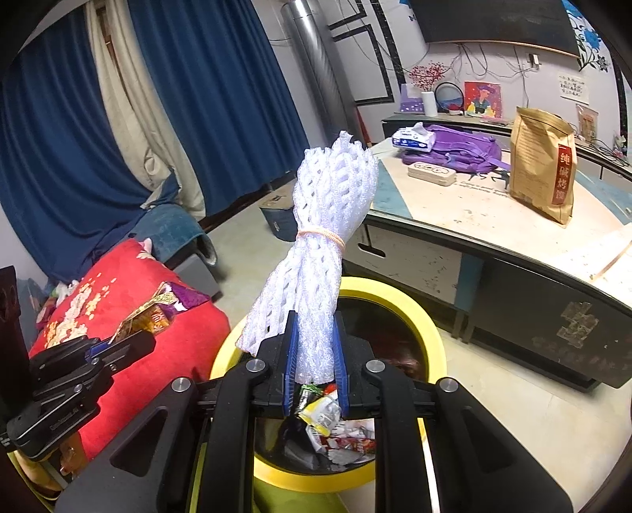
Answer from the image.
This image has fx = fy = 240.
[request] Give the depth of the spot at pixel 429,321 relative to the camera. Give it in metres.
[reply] 0.23 meters
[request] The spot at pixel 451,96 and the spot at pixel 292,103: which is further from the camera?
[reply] the spot at pixel 292,103
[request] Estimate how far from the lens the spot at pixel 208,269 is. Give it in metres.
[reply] 1.15 meters
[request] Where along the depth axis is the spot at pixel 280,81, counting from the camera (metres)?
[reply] 1.73 meters
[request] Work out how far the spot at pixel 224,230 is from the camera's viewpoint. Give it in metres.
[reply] 1.90 meters
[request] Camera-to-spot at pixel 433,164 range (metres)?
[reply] 0.66 meters
